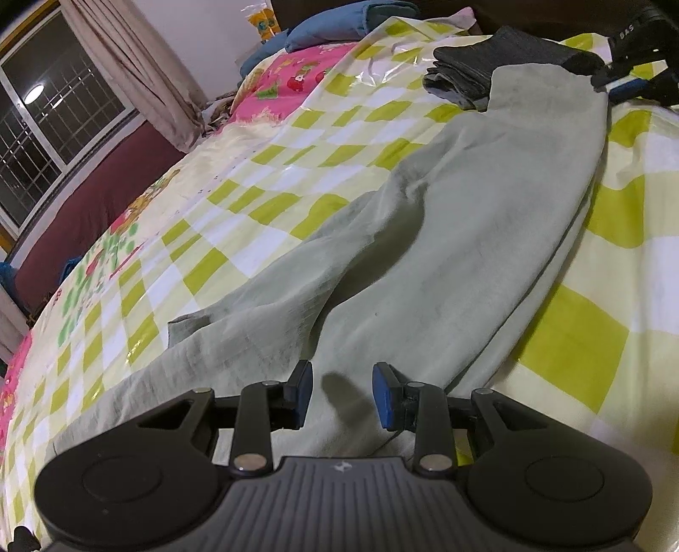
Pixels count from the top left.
How far off is the bed cover at column 238, row 169 from point column 424, row 311 in metres? Just the number.
0.520
Which one is less deep in the scene, point column 163, row 419 or the bed cover at column 238, row 169?
point column 163, row 419
Under 1 metre from the camera, point column 180, row 221? Return a boolean.
True
what depth is the pillow at column 339, row 21 at
(in metres) Just the number.
0.553
